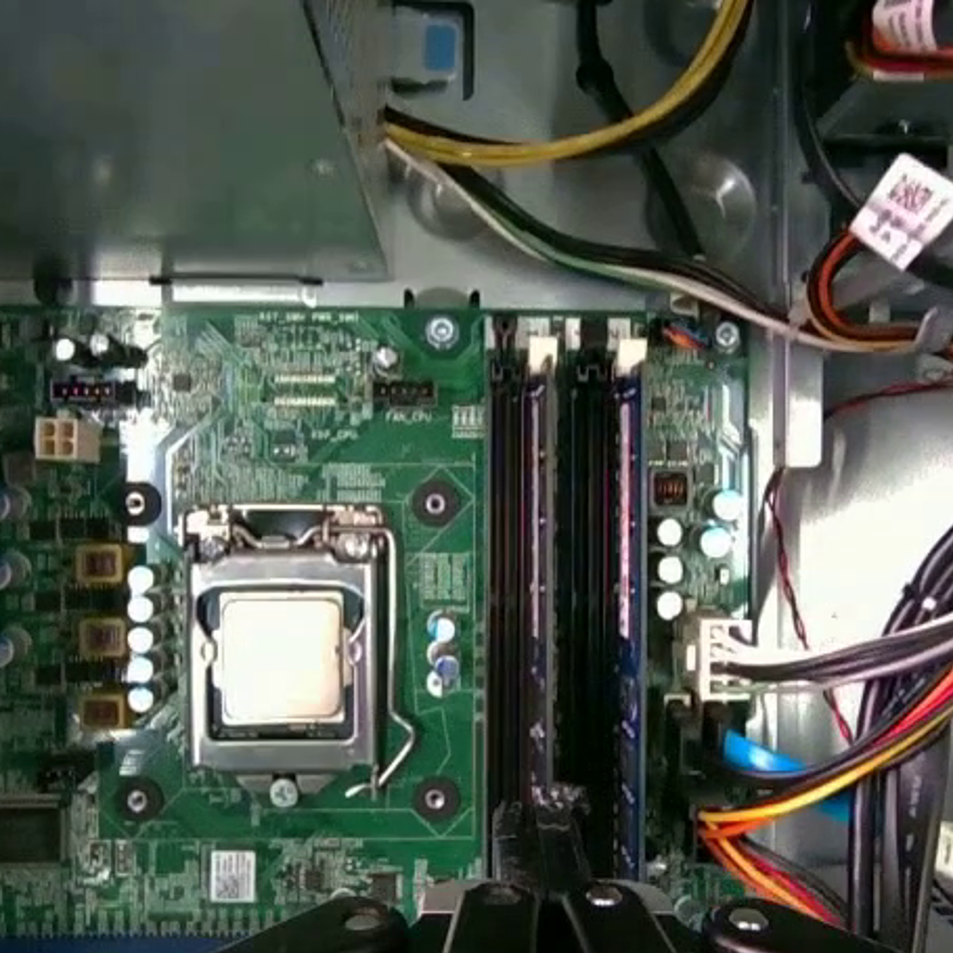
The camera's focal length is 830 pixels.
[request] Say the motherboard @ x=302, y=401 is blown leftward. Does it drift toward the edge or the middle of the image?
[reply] The edge.
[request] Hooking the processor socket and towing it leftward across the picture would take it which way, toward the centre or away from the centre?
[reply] Away from the centre.
